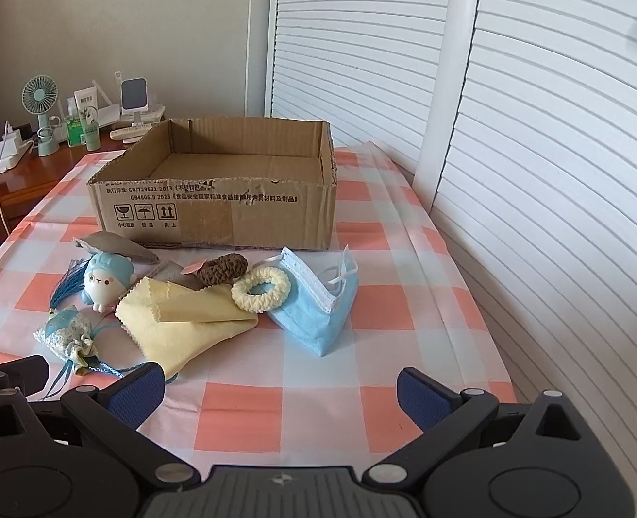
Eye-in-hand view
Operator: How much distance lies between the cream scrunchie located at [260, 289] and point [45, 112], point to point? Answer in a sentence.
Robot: The cream scrunchie located at [260, 289] and point [45, 112] are 82.8 cm apart.
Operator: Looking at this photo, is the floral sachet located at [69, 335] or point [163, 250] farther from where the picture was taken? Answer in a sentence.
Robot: Comparing point [163, 250] and the floral sachet located at [69, 335], the more distant object is point [163, 250].
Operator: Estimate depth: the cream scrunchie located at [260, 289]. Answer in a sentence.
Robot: The camera depth at the cream scrunchie located at [260, 289] is 30.0 cm.
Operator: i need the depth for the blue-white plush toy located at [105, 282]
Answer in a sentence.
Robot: Measured from the camera, the blue-white plush toy located at [105, 282] is 26.7 cm away.
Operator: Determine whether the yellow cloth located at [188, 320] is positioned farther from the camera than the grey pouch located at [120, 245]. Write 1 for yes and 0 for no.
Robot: 0
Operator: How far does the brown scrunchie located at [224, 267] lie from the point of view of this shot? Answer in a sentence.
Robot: The distance between the lens and the brown scrunchie located at [224, 267] is 29.1 cm.
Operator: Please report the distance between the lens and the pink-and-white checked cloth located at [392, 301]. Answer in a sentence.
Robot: The camera is separated from the pink-and-white checked cloth located at [392, 301] by 33.1 cm.
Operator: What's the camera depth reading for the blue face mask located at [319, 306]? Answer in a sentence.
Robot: The z-distance from the camera to the blue face mask located at [319, 306] is 26.0 cm.
